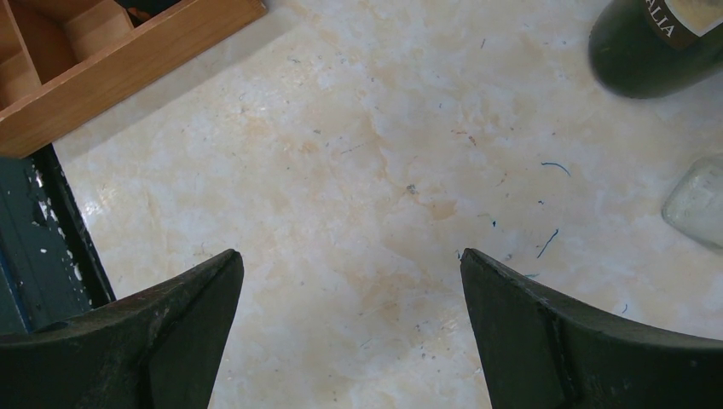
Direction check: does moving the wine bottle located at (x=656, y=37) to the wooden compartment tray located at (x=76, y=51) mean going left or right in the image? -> left
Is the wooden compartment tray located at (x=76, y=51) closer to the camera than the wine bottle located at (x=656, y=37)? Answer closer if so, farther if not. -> farther
